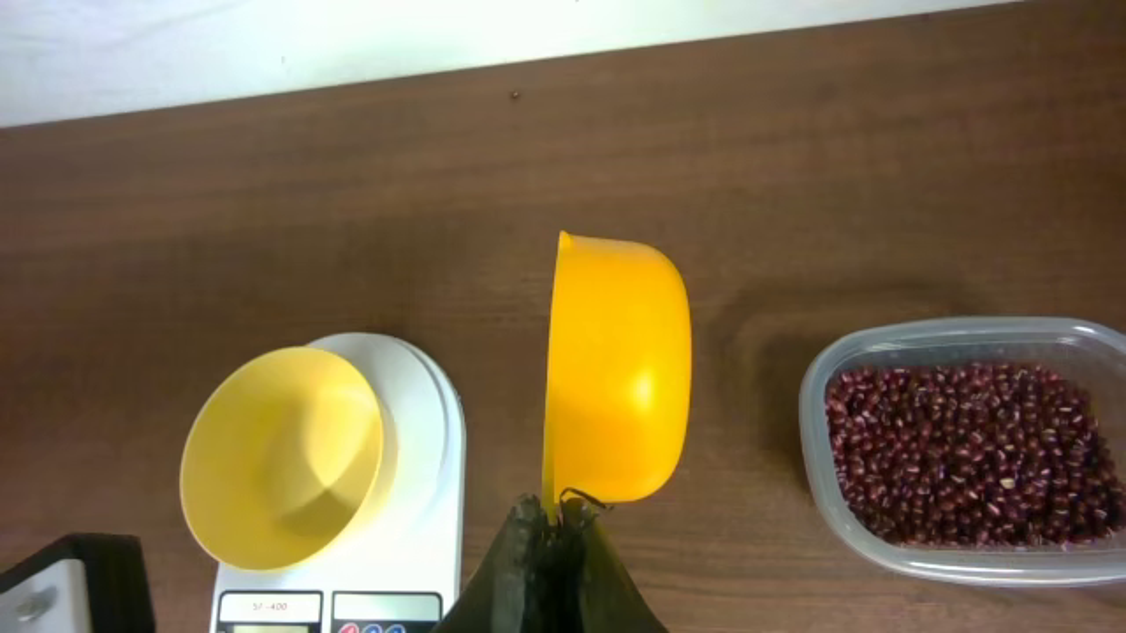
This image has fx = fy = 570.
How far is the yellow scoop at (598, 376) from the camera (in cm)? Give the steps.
True span ≈ 2.6 cm
Edges: (547, 374), (688, 380)
Apparent span = sqrt((688 - 547)^2 + (380 - 374)^2) = 141 px
Depth = focal length * true span / apparent span = 570 * 2.6 / 141 = 10.5 cm
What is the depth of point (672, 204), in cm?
42.3
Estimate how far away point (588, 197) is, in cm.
43.8
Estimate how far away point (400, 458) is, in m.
0.344
